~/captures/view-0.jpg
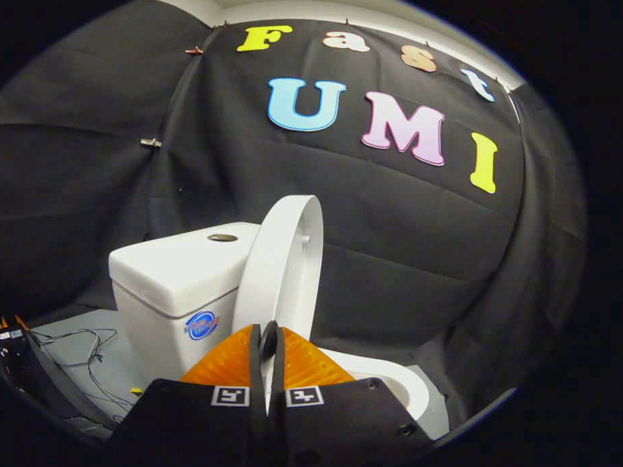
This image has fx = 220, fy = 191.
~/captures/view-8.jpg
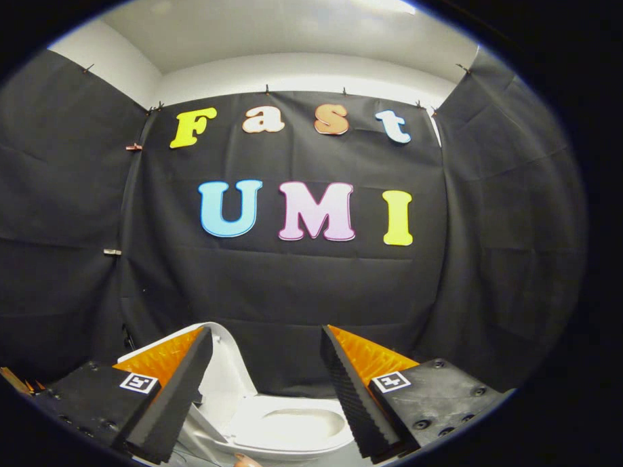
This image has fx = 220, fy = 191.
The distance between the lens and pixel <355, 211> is 95 centimeters.
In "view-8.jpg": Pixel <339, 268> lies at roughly 90 centimeters from the camera.
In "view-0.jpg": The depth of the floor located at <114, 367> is 36 centimeters.
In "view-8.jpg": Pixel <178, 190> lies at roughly 93 centimeters from the camera.
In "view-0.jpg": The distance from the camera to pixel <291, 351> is 11 centimeters.
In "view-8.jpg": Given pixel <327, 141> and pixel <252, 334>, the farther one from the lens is pixel <327, 141>.
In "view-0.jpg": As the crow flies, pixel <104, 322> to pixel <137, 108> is 100 centimeters.
